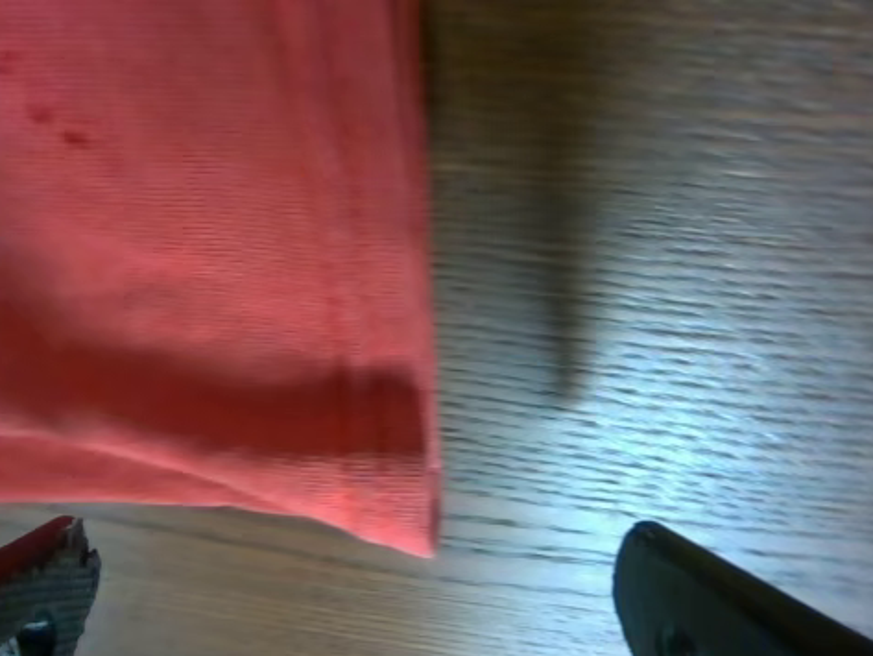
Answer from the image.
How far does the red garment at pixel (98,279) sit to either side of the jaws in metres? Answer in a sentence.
Laterally, the red garment lies away from the gripper tips by 0.046 m left.
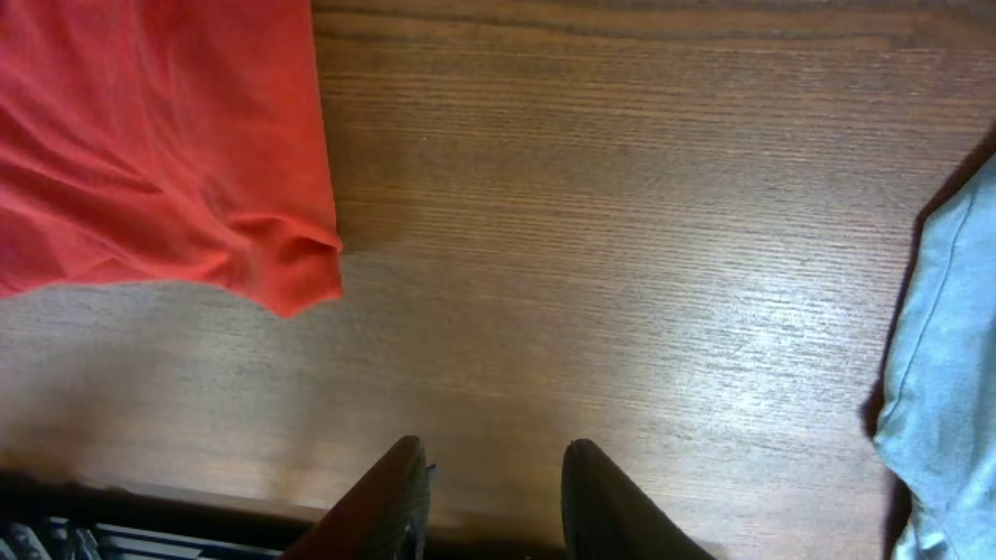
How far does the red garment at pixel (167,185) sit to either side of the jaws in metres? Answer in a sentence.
Laterally, the red garment lies away from the gripper tips by 0.155 m left.
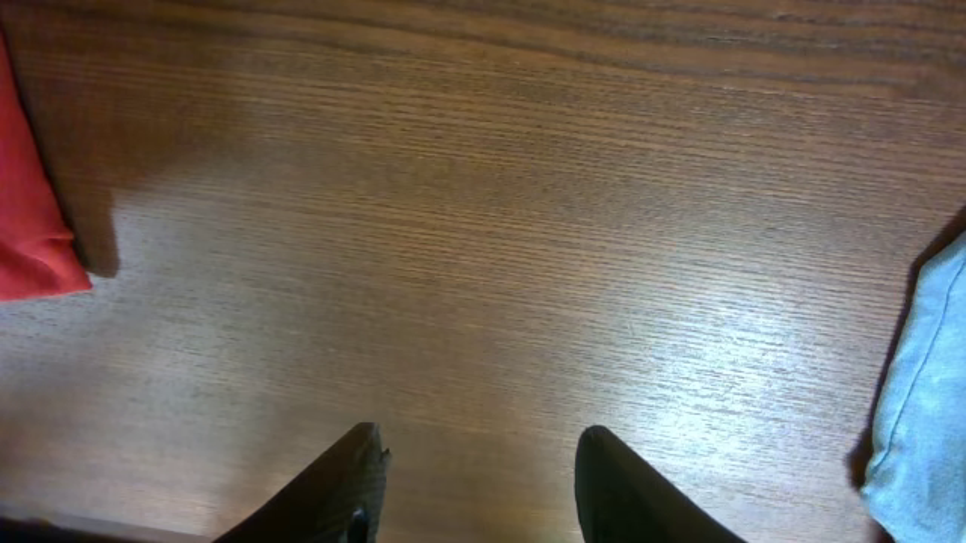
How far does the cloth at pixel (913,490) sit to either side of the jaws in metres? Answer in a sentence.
Laterally, the cloth at pixel (913,490) lies away from the gripper tips by 0.197 m right.
